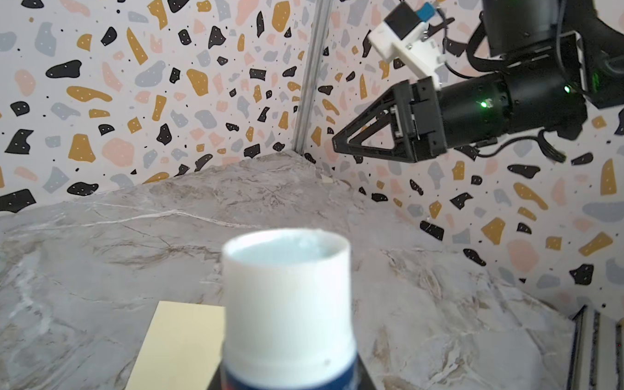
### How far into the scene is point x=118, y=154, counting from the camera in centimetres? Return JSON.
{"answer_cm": 58.5}

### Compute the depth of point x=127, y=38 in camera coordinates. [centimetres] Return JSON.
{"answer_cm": 51.0}

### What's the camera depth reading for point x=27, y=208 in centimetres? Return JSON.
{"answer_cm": 51.0}

